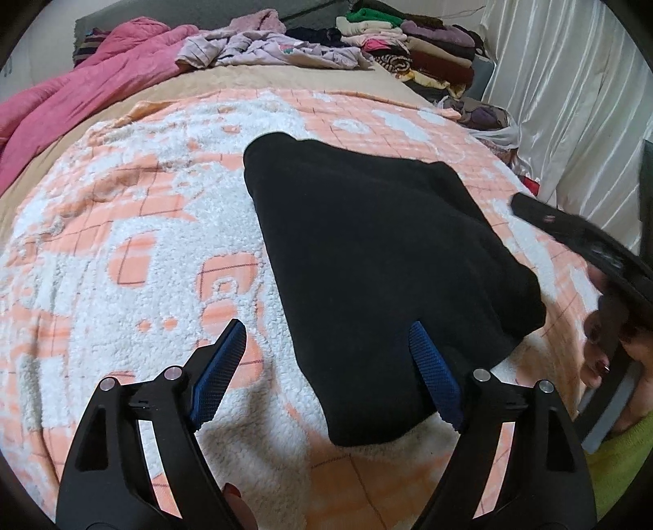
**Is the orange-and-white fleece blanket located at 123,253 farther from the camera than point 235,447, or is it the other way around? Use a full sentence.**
In this photo, of the orange-and-white fleece blanket located at 123,253 and point 235,447, the more distant one is the orange-and-white fleece blanket located at 123,253.

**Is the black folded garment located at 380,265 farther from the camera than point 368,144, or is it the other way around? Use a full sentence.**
In this photo, of the black folded garment located at 380,265 and point 368,144, the more distant one is point 368,144.

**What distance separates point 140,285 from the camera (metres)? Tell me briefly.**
Point 140,285 appears at a camera distance of 0.157 m.

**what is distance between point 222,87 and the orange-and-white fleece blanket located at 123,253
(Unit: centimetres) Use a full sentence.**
The real-world distance between point 222,87 and the orange-and-white fleece blanket located at 123,253 is approximately 48.9 cm.

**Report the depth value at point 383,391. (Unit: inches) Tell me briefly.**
Point 383,391 sits 4.1 in from the camera.

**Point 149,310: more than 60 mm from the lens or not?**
yep

